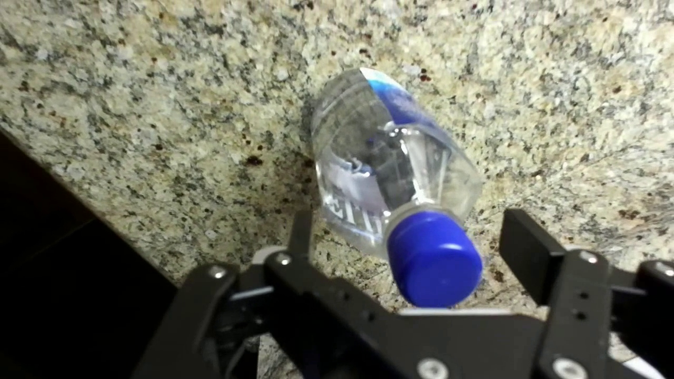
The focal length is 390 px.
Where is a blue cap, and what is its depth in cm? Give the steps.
Pixel: (434, 257)
Edges: (406, 217), (457, 302)
Span in the image = √((457 − 406)² + (302 − 217)²) = 99 px
Physical span ≈ 3.1 cm
Depth = focal length × physical span / span in the image = 390 × 3.1 / 99 = 12.2 cm
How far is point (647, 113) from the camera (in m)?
0.31
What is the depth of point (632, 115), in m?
0.31
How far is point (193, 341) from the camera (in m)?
0.09
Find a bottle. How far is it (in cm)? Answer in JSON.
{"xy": [401, 182], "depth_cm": 14.8}
